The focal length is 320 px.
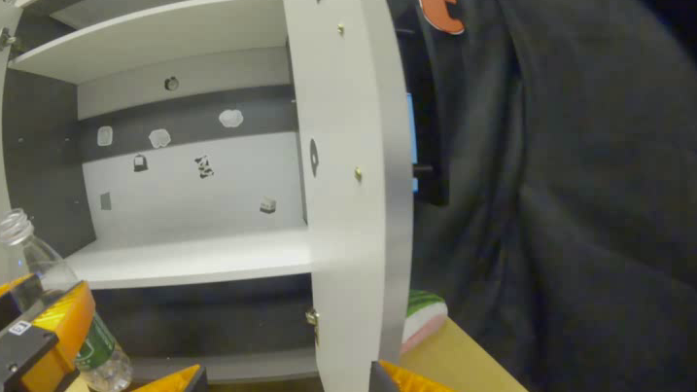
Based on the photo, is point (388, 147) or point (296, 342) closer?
point (388, 147)

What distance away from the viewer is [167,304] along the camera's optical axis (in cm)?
59.8

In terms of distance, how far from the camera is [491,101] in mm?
853

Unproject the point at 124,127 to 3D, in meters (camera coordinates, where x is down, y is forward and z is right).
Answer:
(-0.194, 0.538, -0.472)

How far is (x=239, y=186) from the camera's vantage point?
638mm

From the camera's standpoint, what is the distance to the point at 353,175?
0.185m

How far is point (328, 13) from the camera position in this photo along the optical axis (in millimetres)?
180

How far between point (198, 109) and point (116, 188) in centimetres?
27.2

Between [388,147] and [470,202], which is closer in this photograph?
[388,147]

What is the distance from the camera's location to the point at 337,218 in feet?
0.783

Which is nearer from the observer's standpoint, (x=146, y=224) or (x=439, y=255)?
(x=146, y=224)

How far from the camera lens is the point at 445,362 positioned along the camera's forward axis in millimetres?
562

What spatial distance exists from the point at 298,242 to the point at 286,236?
0.162 ft

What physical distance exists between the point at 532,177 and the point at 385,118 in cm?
95.1

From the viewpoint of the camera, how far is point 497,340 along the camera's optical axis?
38.19 inches

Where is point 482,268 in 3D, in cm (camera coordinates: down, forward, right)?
(24.9, 93.6, 45.5)

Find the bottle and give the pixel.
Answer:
(41, 269)

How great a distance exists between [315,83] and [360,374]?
0.886 feet
